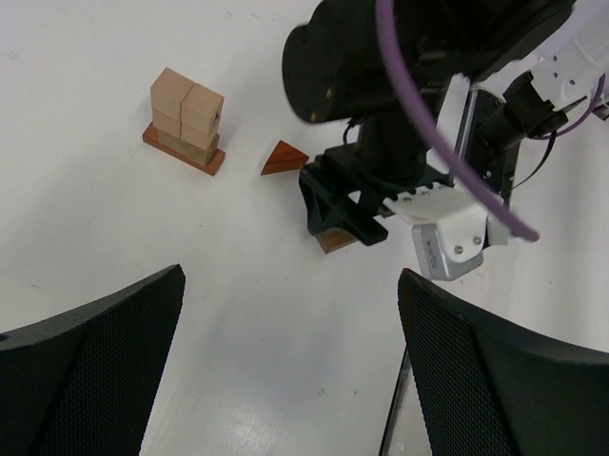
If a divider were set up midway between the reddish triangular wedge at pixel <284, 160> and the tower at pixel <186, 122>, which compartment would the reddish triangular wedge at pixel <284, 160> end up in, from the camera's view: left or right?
Right.
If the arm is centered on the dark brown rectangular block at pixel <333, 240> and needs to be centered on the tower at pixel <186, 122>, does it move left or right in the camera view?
Left.
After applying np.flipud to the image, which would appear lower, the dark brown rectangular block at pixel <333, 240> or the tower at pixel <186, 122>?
The tower.
